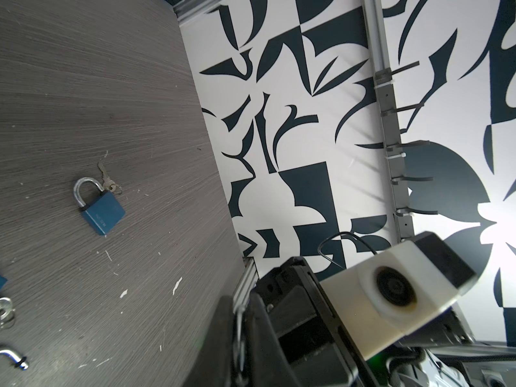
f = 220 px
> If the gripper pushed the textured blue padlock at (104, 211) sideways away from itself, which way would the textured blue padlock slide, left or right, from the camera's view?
left
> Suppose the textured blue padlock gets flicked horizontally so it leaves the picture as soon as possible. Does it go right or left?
left
